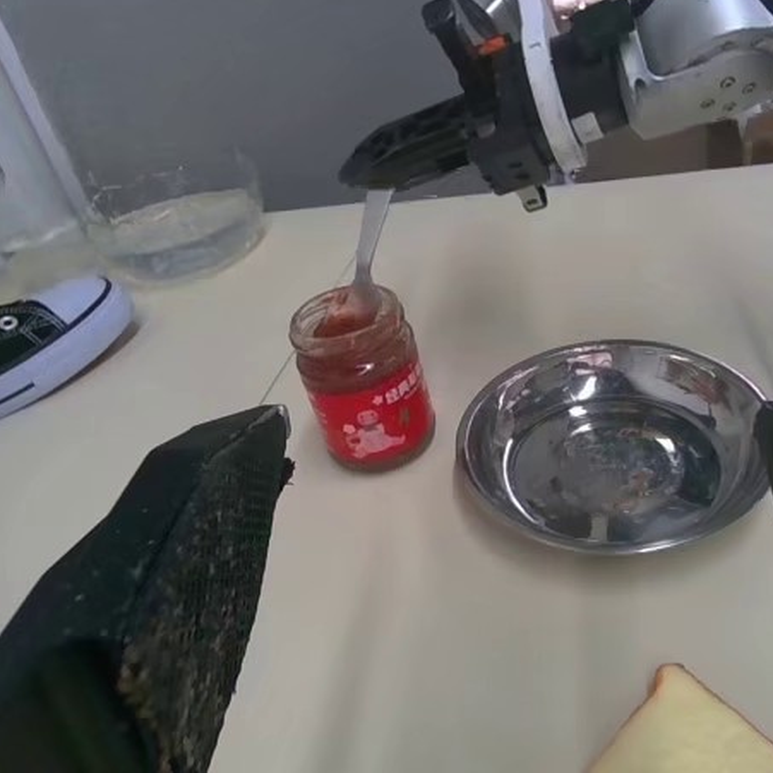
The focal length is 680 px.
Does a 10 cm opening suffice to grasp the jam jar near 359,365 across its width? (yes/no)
Yes
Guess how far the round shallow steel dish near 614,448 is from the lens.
Roughly 31.7 cm
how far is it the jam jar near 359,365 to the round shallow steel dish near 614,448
Roughly 12.3 cm
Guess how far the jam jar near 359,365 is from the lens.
Roughly 30.1 cm
